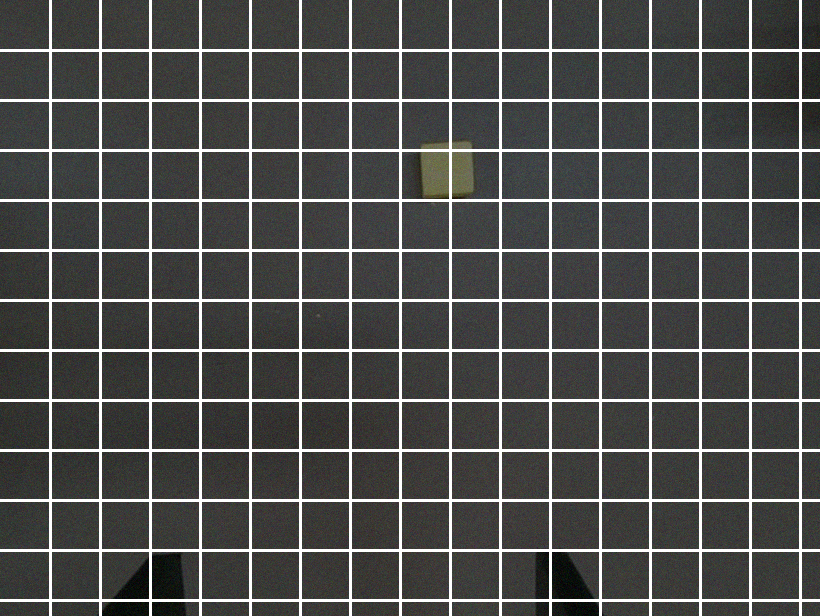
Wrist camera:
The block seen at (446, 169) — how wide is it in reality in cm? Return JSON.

{"value_cm": 5.3}

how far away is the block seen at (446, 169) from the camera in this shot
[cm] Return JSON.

{"value_cm": 58.5}

